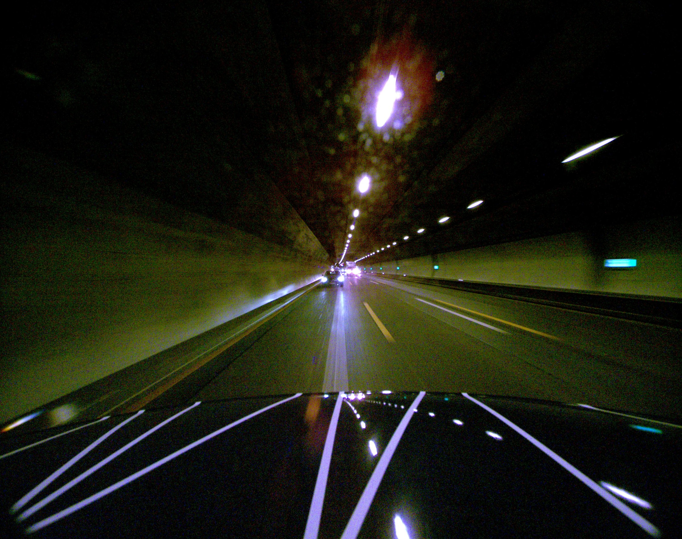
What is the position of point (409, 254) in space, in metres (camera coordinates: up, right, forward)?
(3.08, 11.30, 40.58)

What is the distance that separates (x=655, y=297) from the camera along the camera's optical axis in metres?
9.04

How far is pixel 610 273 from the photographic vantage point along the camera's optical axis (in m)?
10.7

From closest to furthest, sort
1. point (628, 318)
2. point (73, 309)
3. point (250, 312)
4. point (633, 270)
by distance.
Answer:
point (73, 309) → point (628, 318) → point (250, 312) → point (633, 270)

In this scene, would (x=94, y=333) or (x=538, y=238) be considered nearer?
(x=94, y=333)

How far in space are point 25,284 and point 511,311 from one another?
36.5 ft

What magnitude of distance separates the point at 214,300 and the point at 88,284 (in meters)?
3.37

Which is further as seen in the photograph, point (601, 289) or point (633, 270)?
point (601, 289)

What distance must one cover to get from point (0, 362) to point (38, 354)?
12.3 inches

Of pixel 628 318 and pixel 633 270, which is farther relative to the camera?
pixel 633 270

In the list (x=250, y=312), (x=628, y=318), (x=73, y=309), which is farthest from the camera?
(x=250, y=312)

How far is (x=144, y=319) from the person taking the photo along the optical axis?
4.42 metres

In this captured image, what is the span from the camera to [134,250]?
437 centimetres

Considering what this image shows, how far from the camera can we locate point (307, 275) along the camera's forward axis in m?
25.4

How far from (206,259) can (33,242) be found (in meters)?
3.73

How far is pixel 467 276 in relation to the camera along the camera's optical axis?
22.9 metres

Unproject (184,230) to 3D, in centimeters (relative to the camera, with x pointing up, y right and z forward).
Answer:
(98, -373, 567)

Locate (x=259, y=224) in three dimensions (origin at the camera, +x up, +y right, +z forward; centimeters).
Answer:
(200, -343, 994)

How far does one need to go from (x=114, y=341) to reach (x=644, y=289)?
16.5 metres

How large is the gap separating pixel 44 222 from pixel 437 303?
11069 mm

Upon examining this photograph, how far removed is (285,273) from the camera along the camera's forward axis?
1607cm

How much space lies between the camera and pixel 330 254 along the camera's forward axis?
5627 centimetres

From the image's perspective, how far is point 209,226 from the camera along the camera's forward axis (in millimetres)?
6592
